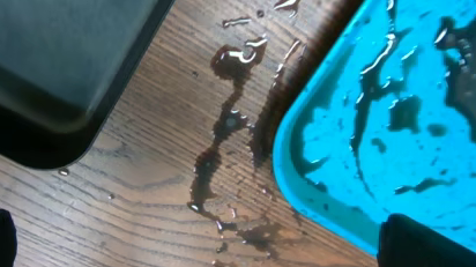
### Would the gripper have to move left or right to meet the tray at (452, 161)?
right

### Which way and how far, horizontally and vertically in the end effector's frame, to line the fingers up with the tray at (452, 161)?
right by 0.162 metres, down by 0.067 metres

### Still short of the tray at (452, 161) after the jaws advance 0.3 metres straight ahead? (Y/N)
N

